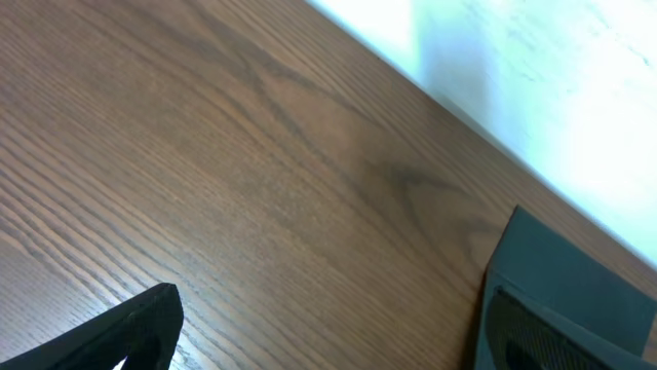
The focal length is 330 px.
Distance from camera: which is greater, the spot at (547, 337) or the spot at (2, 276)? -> the spot at (2, 276)
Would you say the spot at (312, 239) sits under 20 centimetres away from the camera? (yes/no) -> no
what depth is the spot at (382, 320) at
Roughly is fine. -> 32 centimetres
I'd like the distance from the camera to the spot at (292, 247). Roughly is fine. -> 32 centimetres
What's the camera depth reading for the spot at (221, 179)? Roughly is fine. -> 32 centimetres
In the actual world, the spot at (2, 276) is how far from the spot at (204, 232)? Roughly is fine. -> 16 centimetres
